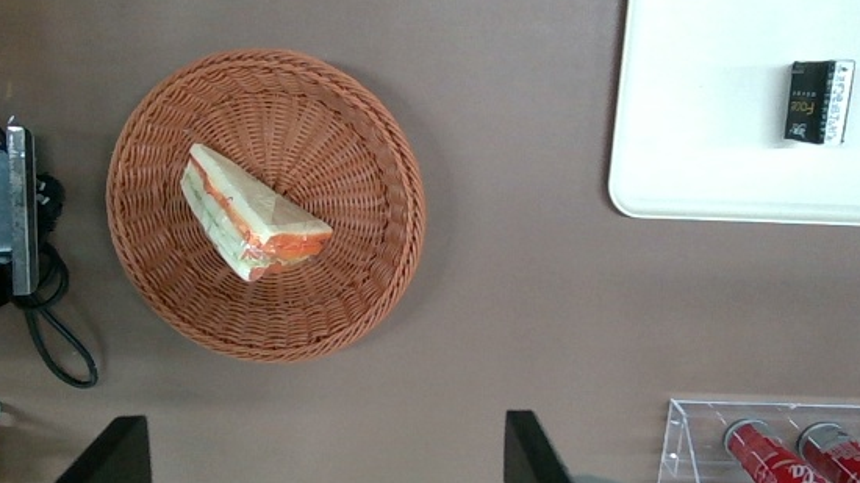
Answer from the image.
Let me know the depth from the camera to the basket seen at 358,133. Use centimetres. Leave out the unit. 57.2
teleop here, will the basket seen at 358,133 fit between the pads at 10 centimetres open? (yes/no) No.
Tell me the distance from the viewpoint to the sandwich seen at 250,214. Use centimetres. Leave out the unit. 49.5
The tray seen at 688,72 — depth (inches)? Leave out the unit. 22.5
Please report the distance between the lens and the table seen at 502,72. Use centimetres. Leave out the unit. 57.6
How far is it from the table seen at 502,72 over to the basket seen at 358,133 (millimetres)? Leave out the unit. 149
